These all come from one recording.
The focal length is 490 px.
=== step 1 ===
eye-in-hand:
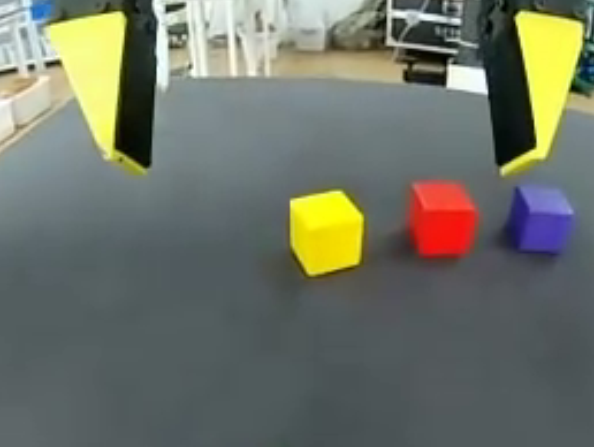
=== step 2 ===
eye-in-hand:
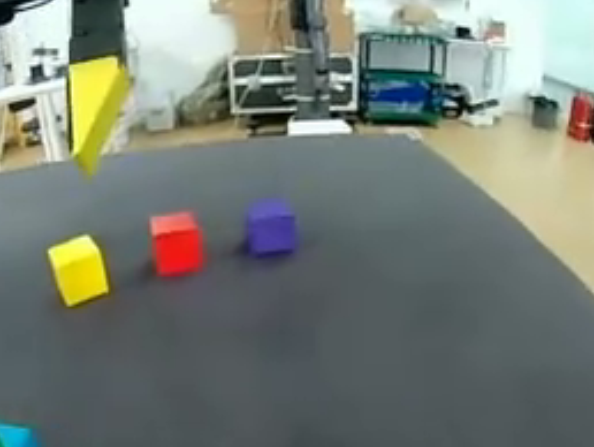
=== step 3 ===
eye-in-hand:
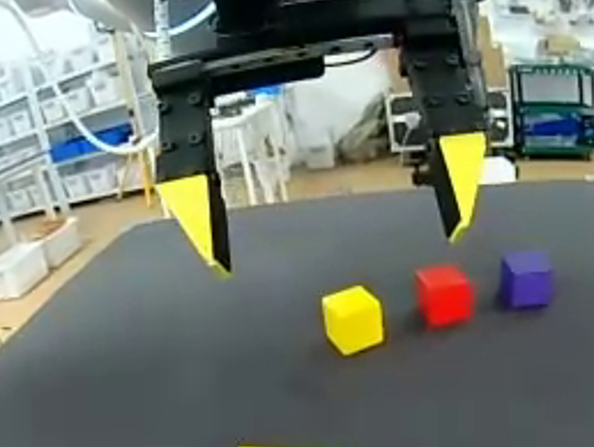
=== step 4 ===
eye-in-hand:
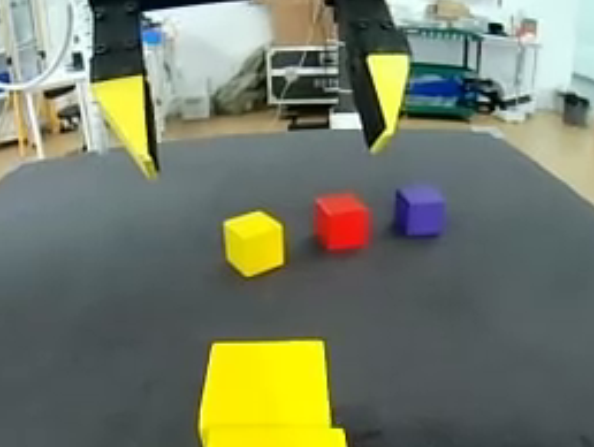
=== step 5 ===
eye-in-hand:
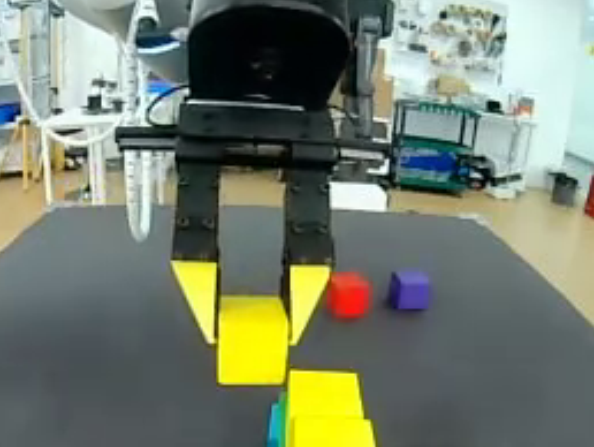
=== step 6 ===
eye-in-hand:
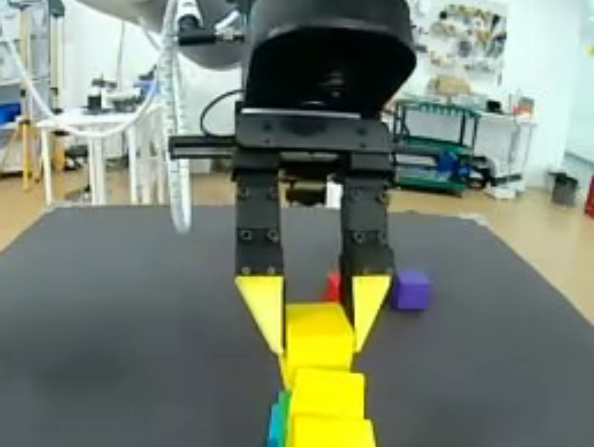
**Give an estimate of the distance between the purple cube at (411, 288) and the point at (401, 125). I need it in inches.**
156.1 in

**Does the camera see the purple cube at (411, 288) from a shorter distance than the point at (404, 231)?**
yes

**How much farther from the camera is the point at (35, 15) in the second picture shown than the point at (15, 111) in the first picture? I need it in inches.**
35.5 in

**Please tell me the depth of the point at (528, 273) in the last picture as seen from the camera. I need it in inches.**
22.4 in

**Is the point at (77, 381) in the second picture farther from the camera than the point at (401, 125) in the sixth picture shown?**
no

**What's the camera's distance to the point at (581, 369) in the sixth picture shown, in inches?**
14.5 in

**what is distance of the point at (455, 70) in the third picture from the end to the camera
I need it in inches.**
157.5 in

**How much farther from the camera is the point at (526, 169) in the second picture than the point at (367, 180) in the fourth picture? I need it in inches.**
99.7 in

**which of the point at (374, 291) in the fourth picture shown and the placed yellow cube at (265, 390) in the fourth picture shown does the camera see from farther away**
the point at (374, 291) in the fourth picture shown

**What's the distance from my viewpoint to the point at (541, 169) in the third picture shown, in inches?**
132.9 in

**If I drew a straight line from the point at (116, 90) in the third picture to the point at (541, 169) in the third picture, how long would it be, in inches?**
145.3 in

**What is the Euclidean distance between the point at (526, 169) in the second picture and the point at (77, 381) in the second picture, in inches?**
128.5 in

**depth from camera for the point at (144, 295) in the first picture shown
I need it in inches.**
9.6 in

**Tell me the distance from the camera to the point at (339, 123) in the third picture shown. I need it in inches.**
165.2 in

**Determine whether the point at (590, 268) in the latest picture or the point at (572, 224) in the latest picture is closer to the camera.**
the point at (590, 268) in the latest picture

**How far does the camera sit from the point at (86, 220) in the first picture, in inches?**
12.2 in

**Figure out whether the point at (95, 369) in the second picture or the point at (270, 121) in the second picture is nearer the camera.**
the point at (95, 369) in the second picture

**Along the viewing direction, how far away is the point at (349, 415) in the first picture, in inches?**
7.1 in

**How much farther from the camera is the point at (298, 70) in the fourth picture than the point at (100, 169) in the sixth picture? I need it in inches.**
31.1 in

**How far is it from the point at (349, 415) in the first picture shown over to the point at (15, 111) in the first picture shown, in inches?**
126.3 in

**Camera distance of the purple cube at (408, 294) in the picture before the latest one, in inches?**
17.7 in

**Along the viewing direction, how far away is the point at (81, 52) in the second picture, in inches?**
6.3 in

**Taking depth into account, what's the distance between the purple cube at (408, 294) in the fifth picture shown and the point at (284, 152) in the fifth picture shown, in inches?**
10.2 in

